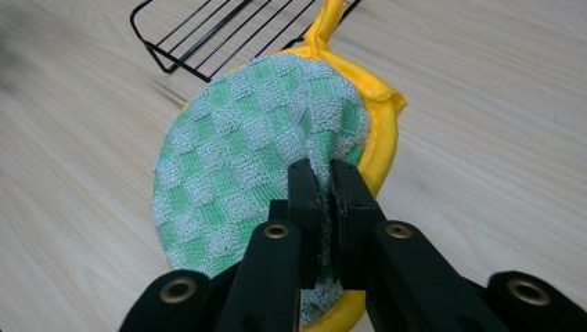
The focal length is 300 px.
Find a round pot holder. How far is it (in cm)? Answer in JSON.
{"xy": [298, 107], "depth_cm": 11.9}
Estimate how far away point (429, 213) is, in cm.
22.2
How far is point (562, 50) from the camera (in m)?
0.272
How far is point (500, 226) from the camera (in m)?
0.214
